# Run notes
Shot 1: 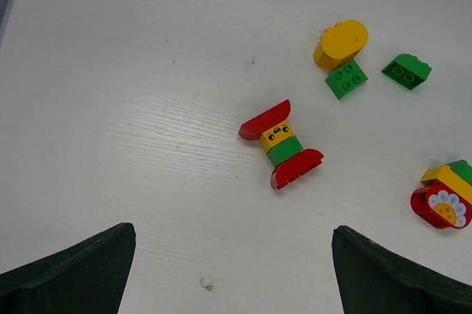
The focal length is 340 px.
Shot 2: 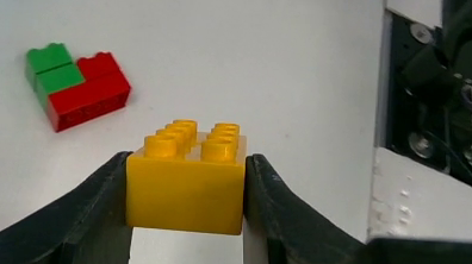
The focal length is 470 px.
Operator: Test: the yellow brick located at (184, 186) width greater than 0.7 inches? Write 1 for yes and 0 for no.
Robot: 1
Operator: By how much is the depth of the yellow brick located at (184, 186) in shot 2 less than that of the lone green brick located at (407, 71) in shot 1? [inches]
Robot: 11.5
